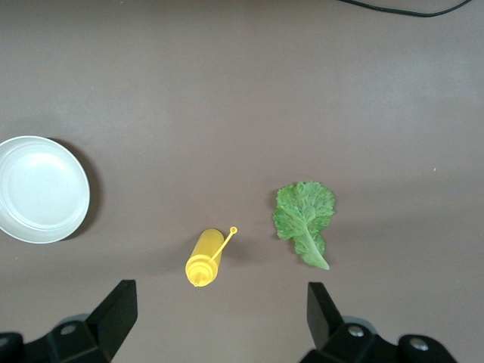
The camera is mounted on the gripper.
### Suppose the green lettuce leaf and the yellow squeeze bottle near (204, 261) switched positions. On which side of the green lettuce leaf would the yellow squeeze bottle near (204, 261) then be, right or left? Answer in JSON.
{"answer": "right"}

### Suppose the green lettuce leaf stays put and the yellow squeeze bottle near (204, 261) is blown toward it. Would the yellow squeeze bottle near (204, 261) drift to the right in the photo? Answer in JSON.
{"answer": "yes"}

